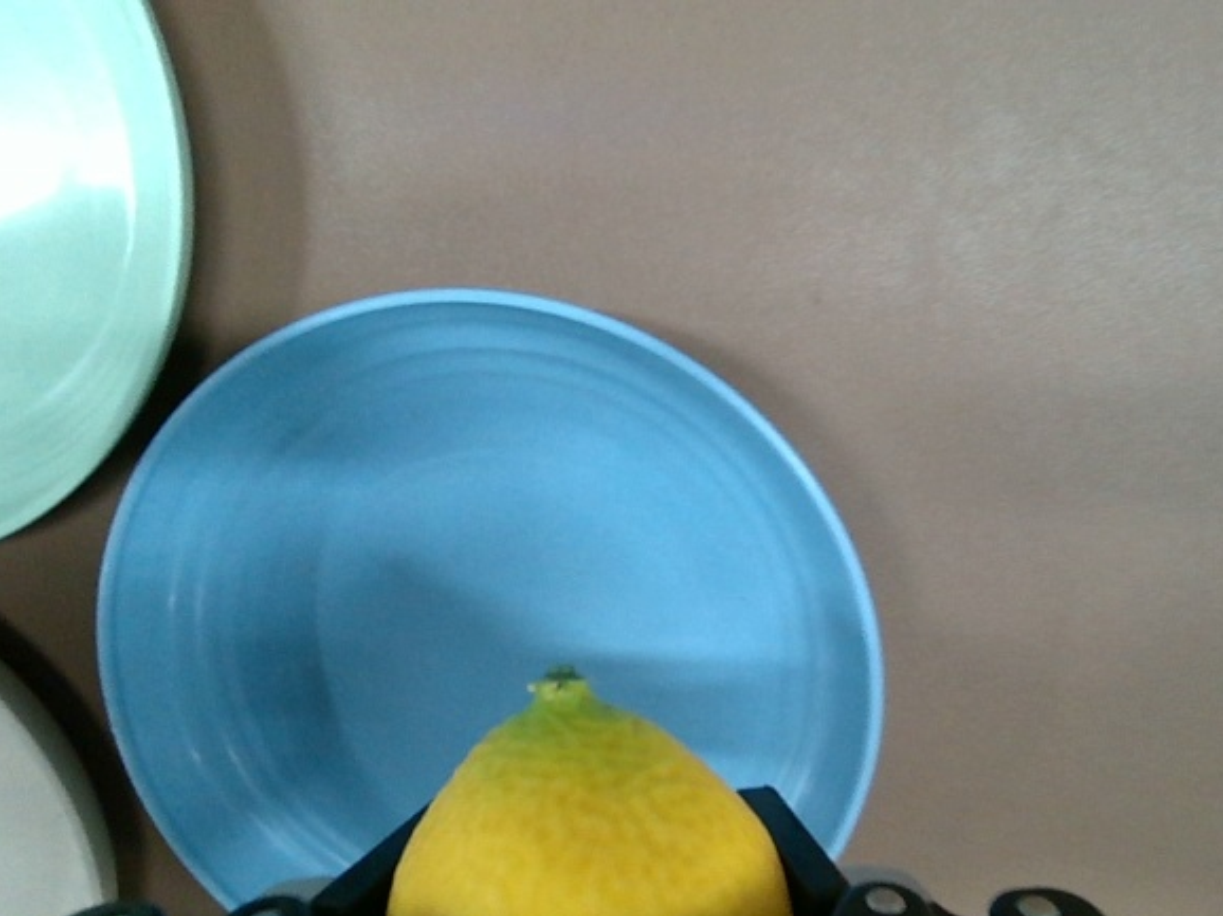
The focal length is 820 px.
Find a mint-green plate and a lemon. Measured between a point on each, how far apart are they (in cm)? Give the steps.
Mint-green plate: at (68, 235), depth ≈ 19.8 cm
Lemon: at (591, 868), depth ≈ 10.0 cm
Gap across the image ≈ 17.6 cm
Depth gap = 19.8 − 10.0 = 9.8 cm
Straight-line distance = √(gap across the image² + depth gap²) = √(17.6² + 9.8²) = 20.1 cm
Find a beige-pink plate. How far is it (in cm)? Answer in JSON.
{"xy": [24, 823], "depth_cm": 24.7}
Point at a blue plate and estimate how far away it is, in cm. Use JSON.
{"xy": [491, 527], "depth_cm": 21.1}
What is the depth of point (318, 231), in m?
0.204
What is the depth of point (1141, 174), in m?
0.187
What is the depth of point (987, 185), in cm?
19.0
